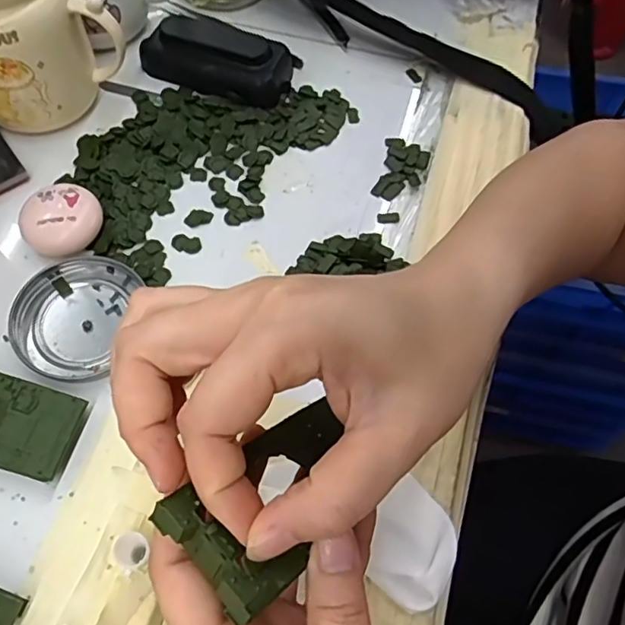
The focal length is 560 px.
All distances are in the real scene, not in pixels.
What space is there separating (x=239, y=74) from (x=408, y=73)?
13.0 cm

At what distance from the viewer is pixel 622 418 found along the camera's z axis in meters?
0.92

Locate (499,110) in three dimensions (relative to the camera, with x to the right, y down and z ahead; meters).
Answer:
(0.132, -0.142, 0.423)

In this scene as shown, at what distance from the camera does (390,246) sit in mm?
369

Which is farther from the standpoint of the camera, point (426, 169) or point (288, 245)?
point (426, 169)

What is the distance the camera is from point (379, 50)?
0.45 m

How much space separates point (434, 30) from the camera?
0.46m

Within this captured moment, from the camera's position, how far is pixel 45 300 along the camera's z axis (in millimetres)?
330

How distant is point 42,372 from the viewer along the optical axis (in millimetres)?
303

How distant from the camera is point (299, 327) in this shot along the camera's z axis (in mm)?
156

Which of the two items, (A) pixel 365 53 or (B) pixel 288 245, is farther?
(A) pixel 365 53

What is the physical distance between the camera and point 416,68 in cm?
44.5

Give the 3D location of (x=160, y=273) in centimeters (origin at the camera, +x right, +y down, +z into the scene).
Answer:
(-9.4, -2.3, 34.4)

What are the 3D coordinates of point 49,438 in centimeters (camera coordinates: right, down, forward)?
(-13.7, 6.5, 27.7)

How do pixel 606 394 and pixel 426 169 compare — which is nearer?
pixel 426 169

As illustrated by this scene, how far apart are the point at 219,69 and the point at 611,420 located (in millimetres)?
847

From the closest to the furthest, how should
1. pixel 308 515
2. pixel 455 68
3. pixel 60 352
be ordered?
pixel 308 515, pixel 60 352, pixel 455 68

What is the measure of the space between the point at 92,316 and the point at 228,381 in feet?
0.66

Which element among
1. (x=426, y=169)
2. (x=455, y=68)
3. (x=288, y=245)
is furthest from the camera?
(x=455, y=68)

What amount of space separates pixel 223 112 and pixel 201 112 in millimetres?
15

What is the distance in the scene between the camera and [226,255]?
35.5 cm

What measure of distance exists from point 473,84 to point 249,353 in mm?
360

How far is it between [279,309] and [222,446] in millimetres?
43
